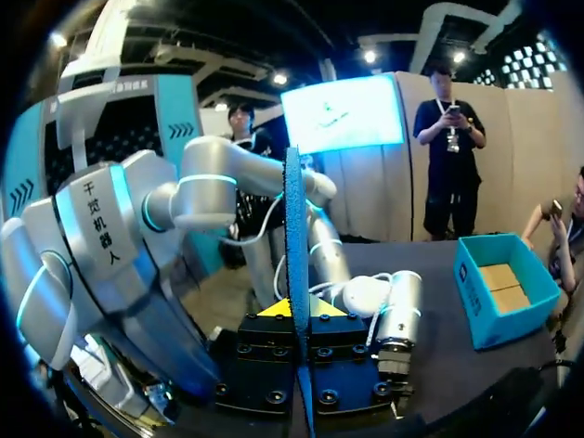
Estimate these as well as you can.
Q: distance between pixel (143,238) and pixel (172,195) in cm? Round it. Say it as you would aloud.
nineteen centimetres

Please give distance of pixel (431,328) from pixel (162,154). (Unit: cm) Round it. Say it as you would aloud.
two hundred sixty-four centimetres

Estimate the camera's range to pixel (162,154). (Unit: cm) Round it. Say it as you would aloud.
one hundred eighty-five centimetres

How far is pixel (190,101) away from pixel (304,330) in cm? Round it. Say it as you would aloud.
two hundred ninety-one centimetres

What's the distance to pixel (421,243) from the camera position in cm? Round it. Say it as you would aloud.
seventy-six centimetres

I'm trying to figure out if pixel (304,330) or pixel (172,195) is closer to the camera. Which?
pixel (304,330)

